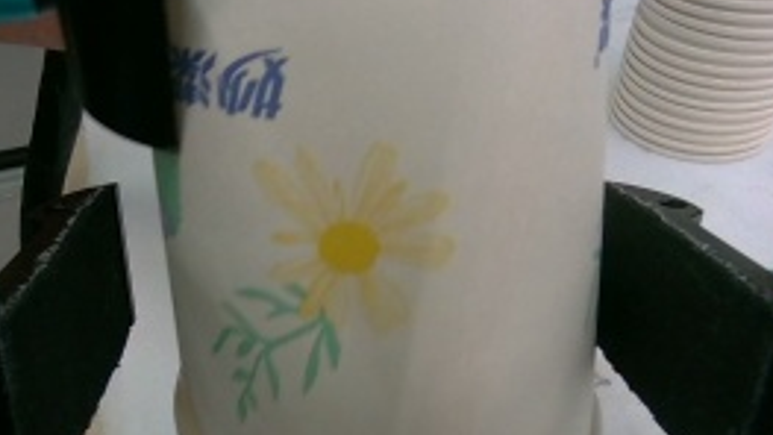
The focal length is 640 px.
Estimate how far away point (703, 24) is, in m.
0.25
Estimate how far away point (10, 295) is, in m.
0.07
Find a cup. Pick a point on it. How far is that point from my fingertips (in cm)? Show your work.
Where the fingertips would meet: pixel (355, 295), depth ≈ 11.2 cm
Cup: pixel (389, 39), depth ≈ 6.7 cm
Forward = object depth - fingertip depth = 6.7 - 11.2 = -4.5 cm
Right of the fingertips ≈ 0.0 cm
Down from the fingertips ≈ -2.9 cm
Distance = √(forward² + right² + down²) = √((-4.5)² + 0.0² + (-2.9)²) = 5.4 cm
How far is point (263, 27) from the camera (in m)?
0.07
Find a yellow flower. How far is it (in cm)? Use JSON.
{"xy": [354, 233], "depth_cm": 7.5}
